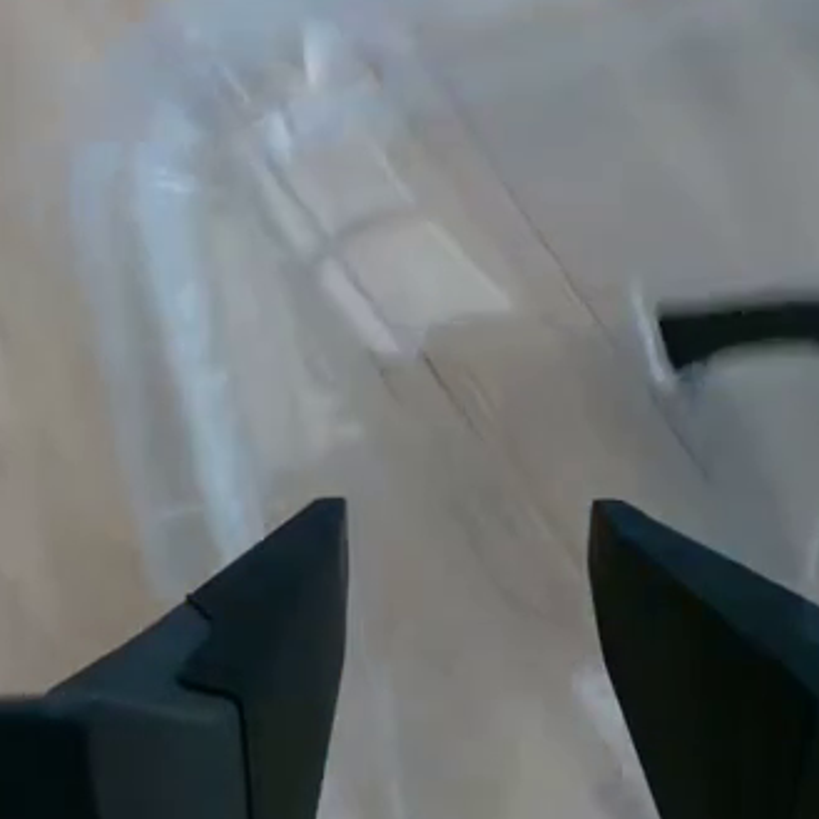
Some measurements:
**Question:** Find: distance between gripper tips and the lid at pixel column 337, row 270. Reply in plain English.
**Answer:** Straight-line range from the fingertips to the lid at pixel column 337, row 270: 6.4 centimetres.

